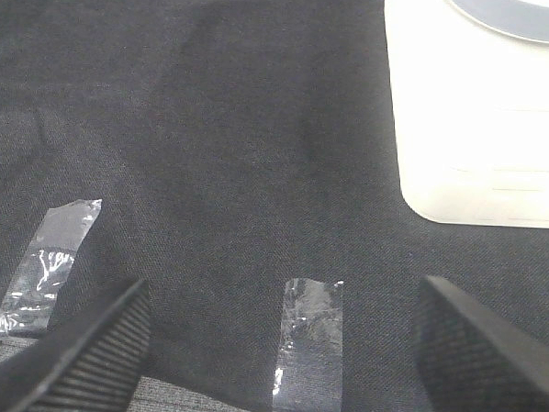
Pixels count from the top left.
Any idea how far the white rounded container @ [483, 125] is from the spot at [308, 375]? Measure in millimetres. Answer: 199
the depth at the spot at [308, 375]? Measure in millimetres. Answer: 320
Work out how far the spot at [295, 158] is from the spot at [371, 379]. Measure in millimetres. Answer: 196
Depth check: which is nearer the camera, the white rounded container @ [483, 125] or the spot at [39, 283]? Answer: white rounded container @ [483, 125]
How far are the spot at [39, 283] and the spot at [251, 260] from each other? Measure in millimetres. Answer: 163
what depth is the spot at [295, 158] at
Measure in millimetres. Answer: 418
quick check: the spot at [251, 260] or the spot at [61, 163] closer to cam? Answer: spot at [251, 260]
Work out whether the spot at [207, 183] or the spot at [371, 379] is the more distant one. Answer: spot at [207, 183]
